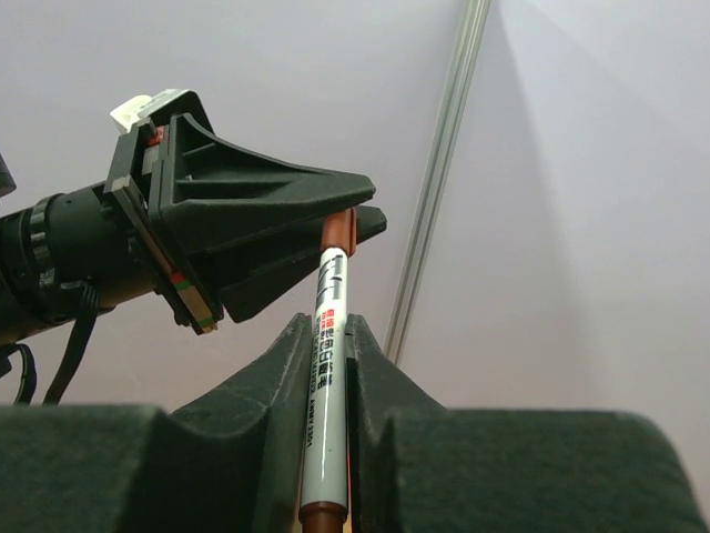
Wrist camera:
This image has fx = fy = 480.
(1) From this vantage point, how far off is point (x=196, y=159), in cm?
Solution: 22 centimeters or so.
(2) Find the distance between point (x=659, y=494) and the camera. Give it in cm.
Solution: Approximately 3 centimeters.
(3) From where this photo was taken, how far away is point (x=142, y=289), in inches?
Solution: 8 inches or so.
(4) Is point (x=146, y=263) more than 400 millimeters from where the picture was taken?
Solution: No
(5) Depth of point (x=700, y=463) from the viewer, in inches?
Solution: It's roughly 24 inches from the lens.
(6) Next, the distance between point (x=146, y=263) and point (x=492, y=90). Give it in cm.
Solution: That's roughly 79 centimeters.
